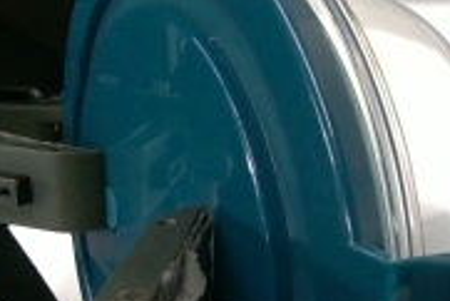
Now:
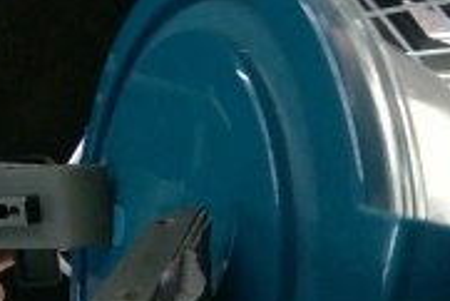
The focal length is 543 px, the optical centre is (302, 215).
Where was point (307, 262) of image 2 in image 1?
moved
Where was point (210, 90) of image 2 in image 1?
moved
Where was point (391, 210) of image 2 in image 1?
moved
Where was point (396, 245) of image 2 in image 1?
moved
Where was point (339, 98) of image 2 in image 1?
moved
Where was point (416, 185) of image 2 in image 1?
moved
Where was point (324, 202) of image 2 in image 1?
moved
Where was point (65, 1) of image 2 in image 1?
out of view
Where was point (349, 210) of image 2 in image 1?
moved
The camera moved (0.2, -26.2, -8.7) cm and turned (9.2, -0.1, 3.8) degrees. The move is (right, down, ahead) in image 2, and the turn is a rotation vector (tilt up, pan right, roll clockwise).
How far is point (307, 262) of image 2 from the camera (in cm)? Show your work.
Match in image 1: it moved, so can't triangulate
Estimated depth ≈ 8.2 cm
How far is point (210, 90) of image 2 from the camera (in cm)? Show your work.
Match in image 1: it moved, so can't triangulate
Estimated depth ≈ 11.8 cm
